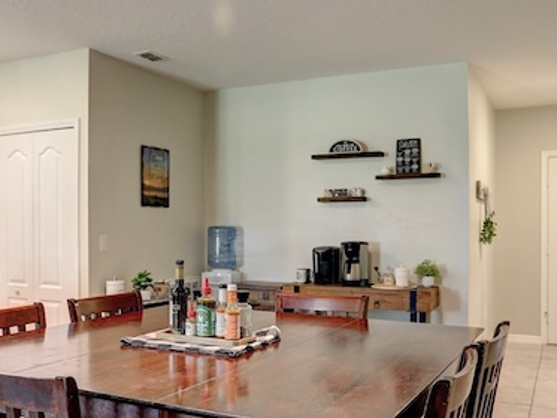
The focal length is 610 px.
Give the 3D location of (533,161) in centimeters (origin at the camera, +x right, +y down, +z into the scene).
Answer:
(267, -49, 674)

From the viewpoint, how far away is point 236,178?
5.49m

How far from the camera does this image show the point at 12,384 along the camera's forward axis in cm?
120

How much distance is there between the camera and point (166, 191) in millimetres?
4997

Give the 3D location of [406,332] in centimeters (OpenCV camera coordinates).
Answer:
(48, 46, 233)

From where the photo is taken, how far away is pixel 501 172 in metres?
6.89

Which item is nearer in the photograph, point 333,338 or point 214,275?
point 333,338

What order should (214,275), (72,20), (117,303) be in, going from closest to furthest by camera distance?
(117,303) → (72,20) → (214,275)

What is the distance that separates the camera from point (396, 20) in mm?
3783

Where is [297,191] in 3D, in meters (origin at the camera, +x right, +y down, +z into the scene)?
(0.16, -0.14, 5.31)

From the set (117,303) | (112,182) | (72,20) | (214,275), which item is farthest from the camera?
(214,275)

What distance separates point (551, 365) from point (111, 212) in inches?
163

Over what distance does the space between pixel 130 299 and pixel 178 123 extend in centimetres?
267

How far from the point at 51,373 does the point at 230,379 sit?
476 millimetres

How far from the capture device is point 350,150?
5.07 meters

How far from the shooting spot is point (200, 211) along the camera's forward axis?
5529 millimetres

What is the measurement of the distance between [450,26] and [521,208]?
3.45 m

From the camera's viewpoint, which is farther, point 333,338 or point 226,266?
point 226,266

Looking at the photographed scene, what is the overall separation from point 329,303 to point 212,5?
5.85 ft

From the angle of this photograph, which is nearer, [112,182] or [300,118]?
[112,182]

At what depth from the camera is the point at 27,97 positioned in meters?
4.37

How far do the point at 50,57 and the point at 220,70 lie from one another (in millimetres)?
1304

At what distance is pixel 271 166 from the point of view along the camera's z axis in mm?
5405
